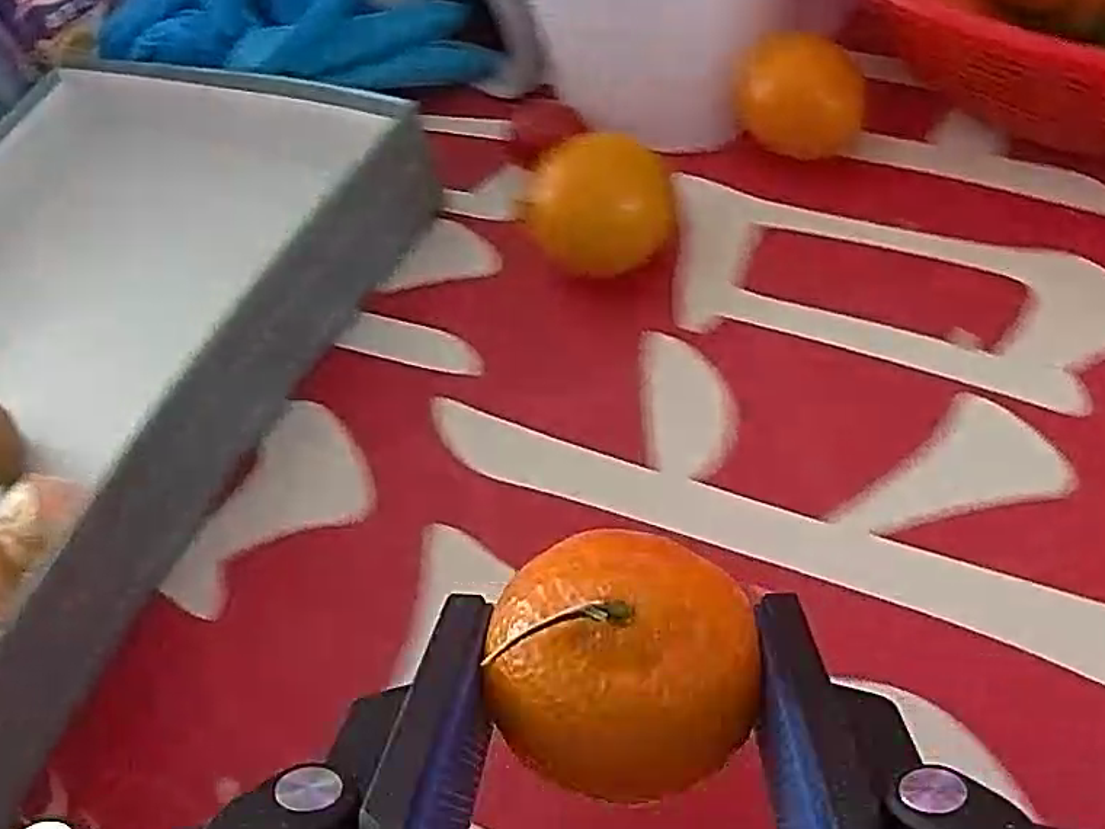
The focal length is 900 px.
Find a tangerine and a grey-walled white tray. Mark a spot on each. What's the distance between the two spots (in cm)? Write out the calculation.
Tangerine: at (617, 645), depth ≈ 9.7 cm
Grey-walled white tray: at (157, 245), depth ≈ 26.6 cm
Offset in the image plane ≈ 17.0 cm
Depth offset = 26.6 − 9.7 = 16.9 cm
Distance = √(offset in the image plane² + depth offset²) = √(17.0² + 16.9²) = 24.0 cm
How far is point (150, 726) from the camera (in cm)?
17.2
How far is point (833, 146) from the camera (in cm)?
22.2
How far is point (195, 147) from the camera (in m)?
0.292
